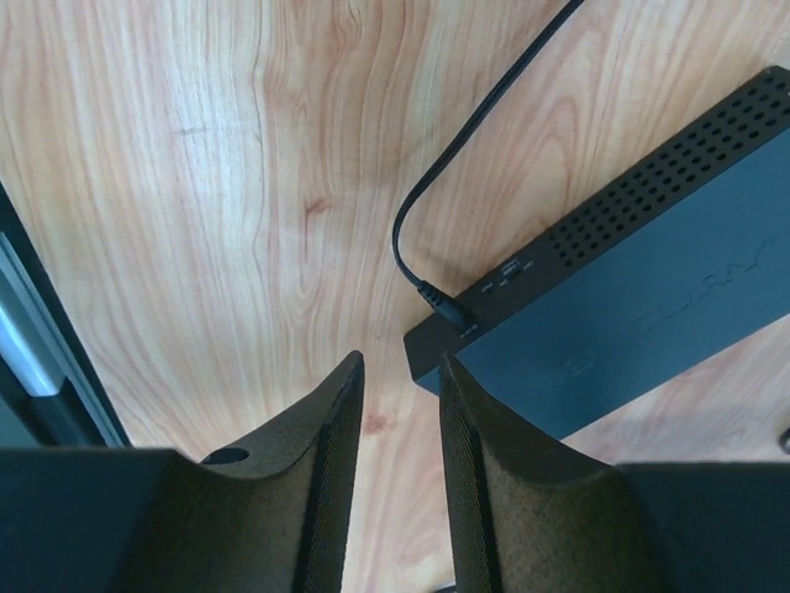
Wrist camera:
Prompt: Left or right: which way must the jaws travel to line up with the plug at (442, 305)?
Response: In this image, the plug at (442, 305) sits on the gripper's right.

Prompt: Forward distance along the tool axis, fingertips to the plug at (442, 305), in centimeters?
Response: Along the tool axis, the plug at (442, 305) sits beyond the tool tip by 3.0 centimeters.

